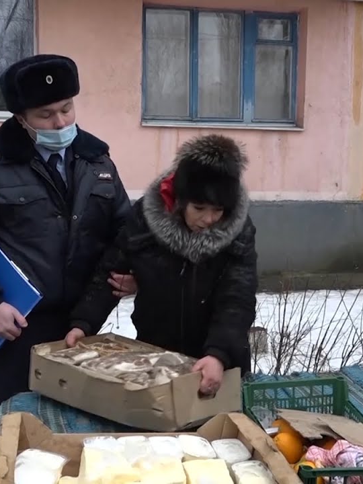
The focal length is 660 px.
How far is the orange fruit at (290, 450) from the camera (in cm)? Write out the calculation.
Edge pixels: (277, 432), (299, 461)
Real span: about 9.2 cm
Span in pixels = sqrt((299 - 277)^2 + (461 - 432)^2) = 36 px
Distance from the camera = focal length * real span / span in pixels = 660 * 9.2 / 36 = 168.7 cm
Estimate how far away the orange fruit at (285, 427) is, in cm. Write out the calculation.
Edge pixels: (277, 418), (295, 435)
Real span: about 6.6 cm
Span in pixels = sqrt((295 - 277)^2 + (435 - 418)^2) = 25 px
Distance from the camera = focal length * real span / span in pixels = 660 * 6.6 / 25 = 174.2 cm
